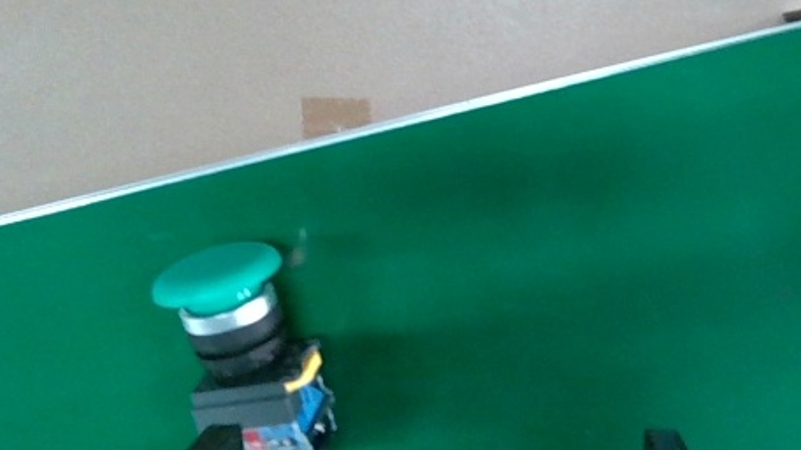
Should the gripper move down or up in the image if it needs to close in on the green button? Up.
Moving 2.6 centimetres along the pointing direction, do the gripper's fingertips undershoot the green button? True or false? True.
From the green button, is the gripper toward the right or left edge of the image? Right.
